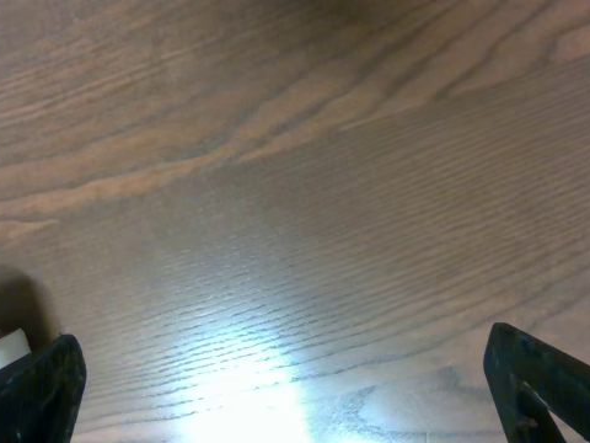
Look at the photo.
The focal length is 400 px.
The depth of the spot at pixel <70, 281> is 28.8 centimeters.
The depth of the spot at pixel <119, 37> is 27.3 centimeters.
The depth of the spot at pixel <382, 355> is 28.5 centimeters.
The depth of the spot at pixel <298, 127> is 27.5 centimeters.
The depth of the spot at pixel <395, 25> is 26.8 centimeters.
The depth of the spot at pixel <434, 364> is 28.5 centimeters.
